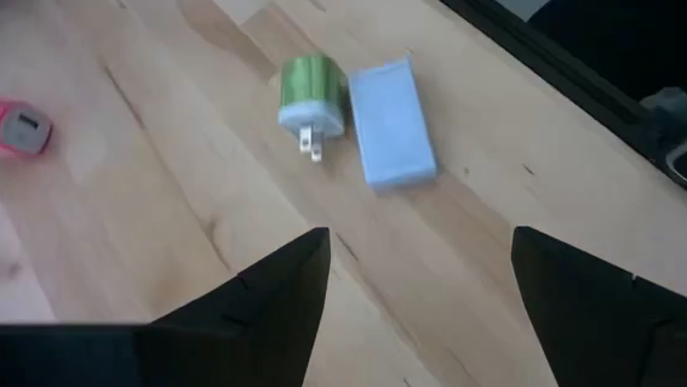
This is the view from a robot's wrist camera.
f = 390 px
the pale blue rectangle z-depth (centimetres) = 18.4
the green plug block near (310,94) width across (centimetres) = 2.9
the green plug block near (310,94) length estimate (centimetres) = 4.8
camera depth of the pink-red block near (22,130) (centimetres) = 22.0
distance from the green plug block near (310,94) to the pale blue rectangle near (393,123) (centimetres) = 4.0
